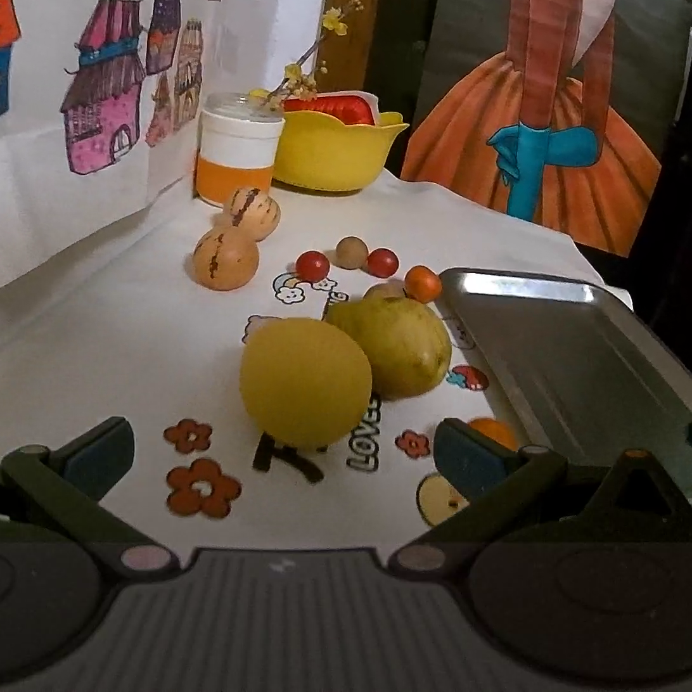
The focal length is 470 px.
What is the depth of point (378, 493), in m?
0.191
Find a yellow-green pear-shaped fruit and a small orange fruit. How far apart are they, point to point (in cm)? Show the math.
Yellow-green pear-shaped fruit: pixel (404, 341), depth ≈ 22.3 cm
Small orange fruit: pixel (422, 284), depth ≈ 34.4 cm
Gap in the image plane ≈ 5.7 cm
Depth gap = 34.4 - 22.3 = 12.1 cm
Total distance = √(gap in the image plane² + depth gap²) = √(5.7² + 12.1²) = 13.4 cm
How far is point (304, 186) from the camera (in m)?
0.539
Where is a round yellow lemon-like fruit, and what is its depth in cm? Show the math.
Location: (305, 376)
Edge pixels: (239, 384), (371, 384)
Apparent size = 371 - 239 = 132 px
Actual size ≈ 5.6 cm
Depth = focal length · actual size / apparent size = 470 · 5.6 / 132 = 19.9 cm
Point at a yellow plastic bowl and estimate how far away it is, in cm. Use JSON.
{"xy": [323, 153], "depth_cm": 49.5}
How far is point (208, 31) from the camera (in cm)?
39.3
